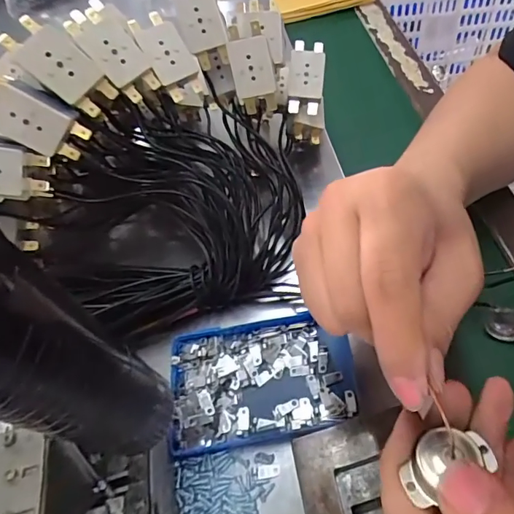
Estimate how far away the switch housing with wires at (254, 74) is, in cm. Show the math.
Opposite edges: (253, 22), (273, 111)
Actual size ≈ 6.1 cm
Size in pixels = √((273 − 253)² + (111 − 22)²) = 91 px
Focal length ≈ 440 px
Depth = focal length × actual size / size in pixels = 440 × 6.1 / 91 = 29.5 cm
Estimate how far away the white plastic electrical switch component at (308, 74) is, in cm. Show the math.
Opposite edges: (302, 40), (296, 114)
Actual size ≈ 5.7 cm
Size in pixels = √((302 − 296)² + (114 − 40)²) = 74 px
Depth = focal length × actual size / size in pixels = 440 × 5.7 / 74 = 33.9 cm
